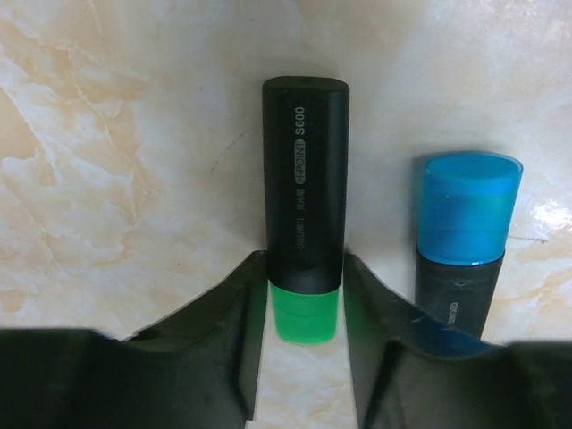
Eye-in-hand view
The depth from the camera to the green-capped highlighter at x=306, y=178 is 114 mm.
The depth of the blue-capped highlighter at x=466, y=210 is 108 mm.
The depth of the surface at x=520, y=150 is 110 mm.
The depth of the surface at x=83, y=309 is 204 mm.
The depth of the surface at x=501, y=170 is 103 mm.
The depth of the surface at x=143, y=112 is 126 mm.
